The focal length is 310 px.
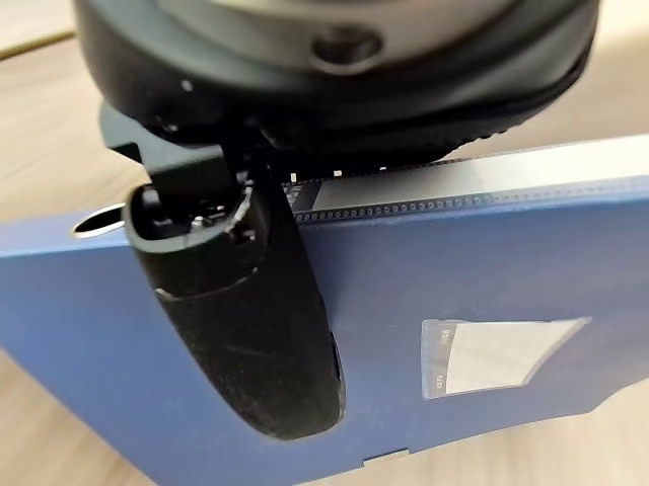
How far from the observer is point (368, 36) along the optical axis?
0.04m

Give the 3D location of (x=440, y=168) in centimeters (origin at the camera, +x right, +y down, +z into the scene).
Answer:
(3.4, -2.4, 8.9)

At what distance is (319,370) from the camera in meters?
0.08

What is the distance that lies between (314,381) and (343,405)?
2.7 centimetres

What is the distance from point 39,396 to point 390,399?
0.611 feet

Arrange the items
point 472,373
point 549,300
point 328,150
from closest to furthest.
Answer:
point 328,150 < point 549,300 < point 472,373

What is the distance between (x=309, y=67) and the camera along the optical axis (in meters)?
0.05

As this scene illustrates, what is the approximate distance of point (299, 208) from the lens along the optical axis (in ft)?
0.27

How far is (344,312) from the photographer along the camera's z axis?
10.0 cm

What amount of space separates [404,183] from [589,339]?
110 mm

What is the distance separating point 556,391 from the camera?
0.16 m

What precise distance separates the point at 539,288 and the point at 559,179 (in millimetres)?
37

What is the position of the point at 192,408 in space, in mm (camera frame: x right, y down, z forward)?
(-56, 67, 132)

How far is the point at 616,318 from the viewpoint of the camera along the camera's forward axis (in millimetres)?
116

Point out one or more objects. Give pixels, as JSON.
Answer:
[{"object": "blue folder", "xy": [488, 293]}, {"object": "clear label pocket", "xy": [502, 354]}]

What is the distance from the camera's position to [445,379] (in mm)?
135

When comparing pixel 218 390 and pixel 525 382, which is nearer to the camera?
pixel 218 390

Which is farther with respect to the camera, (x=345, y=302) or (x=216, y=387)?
(x=345, y=302)
